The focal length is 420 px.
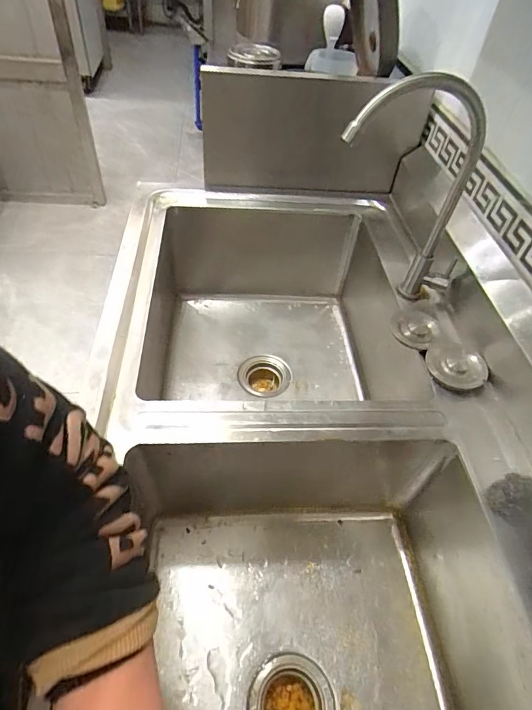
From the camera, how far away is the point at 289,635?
0.599 metres

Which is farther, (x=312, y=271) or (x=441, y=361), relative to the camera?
(x=312, y=271)

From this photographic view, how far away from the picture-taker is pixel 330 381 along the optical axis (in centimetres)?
90.2

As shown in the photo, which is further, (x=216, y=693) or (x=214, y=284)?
(x=214, y=284)

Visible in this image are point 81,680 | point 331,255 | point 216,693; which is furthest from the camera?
point 331,255

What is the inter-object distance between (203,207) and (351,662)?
2.713ft

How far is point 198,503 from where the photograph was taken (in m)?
0.651

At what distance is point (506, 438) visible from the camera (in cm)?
55.9

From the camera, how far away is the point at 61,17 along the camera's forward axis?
1.915 metres

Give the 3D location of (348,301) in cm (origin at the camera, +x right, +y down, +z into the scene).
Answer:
(20.6, -13.3, 105.3)

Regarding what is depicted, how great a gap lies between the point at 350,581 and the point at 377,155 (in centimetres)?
76.5

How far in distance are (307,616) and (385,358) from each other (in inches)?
24.47

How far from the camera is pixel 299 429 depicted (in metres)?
0.530

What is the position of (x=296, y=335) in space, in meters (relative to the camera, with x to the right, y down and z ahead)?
(0.071, -0.045, 0.980)

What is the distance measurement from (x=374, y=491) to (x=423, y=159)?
663 mm

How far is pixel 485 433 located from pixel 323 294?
583 millimetres

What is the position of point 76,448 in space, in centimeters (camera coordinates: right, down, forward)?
(-12.3, 6.1, 27.5)

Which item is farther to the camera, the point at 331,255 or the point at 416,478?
the point at 331,255

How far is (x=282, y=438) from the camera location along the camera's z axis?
0.520 m

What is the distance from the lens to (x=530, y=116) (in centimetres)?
58.3

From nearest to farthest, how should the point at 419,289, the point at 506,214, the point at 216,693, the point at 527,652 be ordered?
1. the point at 527,652
2. the point at 216,693
3. the point at 506,214
4. the point at 419,289

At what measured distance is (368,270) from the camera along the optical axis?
3.186 feet

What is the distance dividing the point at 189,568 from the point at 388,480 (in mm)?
333
